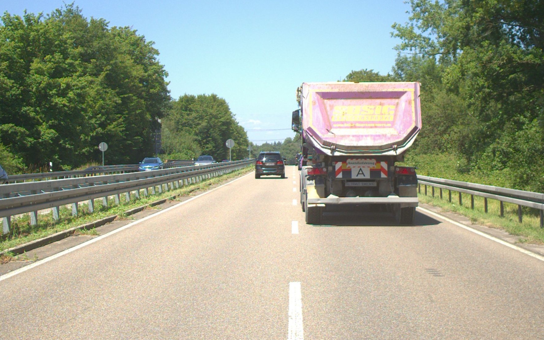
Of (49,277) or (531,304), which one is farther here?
(49,277)

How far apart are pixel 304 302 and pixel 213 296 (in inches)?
43.5

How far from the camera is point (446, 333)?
915 centimetres

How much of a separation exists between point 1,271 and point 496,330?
7.34m

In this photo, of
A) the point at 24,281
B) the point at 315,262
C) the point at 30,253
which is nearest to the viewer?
the point at 24,281

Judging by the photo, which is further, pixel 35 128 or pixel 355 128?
pixel 35 128

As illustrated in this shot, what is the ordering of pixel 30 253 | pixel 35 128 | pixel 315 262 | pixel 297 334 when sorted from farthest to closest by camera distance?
pixel 35 128
pixel 30 253
pixel 315 262
pixel 297 334

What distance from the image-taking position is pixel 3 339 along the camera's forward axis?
8.93m

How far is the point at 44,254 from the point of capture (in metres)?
16.6

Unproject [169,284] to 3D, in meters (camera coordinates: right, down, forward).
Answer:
(-1.23, 1.37, 12.66)

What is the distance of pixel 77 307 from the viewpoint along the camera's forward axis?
10639mm

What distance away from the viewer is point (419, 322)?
9.76 meters

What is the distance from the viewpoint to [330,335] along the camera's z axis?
9.03 m

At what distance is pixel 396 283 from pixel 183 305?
10.4 ft

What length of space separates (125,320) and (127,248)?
7.91 m

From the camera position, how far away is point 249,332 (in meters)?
9.23

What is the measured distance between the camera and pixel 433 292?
39.4 feet

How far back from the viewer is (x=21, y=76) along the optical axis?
73866 millimetres

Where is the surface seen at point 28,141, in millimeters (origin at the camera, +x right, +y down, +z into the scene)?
(-16478, -1905, 71339)

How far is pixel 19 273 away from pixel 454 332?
6.79 metres

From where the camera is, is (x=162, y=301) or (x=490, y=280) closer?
(x=162, y=301)

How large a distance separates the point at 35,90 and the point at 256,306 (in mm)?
66458

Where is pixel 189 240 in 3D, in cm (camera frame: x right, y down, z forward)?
(-152, 129, 1934)
